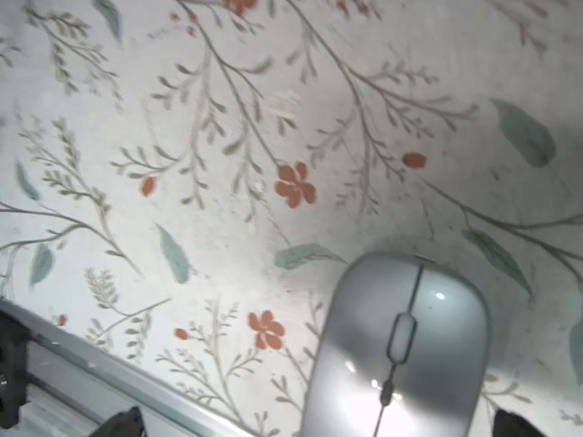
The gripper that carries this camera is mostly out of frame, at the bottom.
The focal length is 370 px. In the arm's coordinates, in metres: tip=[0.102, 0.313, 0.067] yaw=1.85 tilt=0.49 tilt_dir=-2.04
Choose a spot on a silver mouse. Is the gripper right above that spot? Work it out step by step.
Silver mouse: at (400, 366)
Where the gripper would land: (361, 366)
Gap right in the image ≈ 0.013 m
Gap up in the image ≈ 0.002 m
Image right, in the arm's axes = (cos(yaw), sin(yaw)) = (cos(1.85), sin(1.85)) = (-0.276, 0.961)
Image up, in the arm's axes = (-sin(yaw), cos(yaw)) = (-0.961, -0.276)
Move = gap right × image right + gap up × image up = 0.013 × (-0.276, 0.961) + 0.002 × (-0.961, -0.276) = (-0.006, 0.012) m
Goal = tip + move = (0.102, 0.313) + (-0.006, 0.012) = (0.096, 0.325) m
Distance to move = √((-0.006)² + 0.012²) = 0.013 m
Lined up (within 0.02 m)? 0.013 < 0.02, so yes
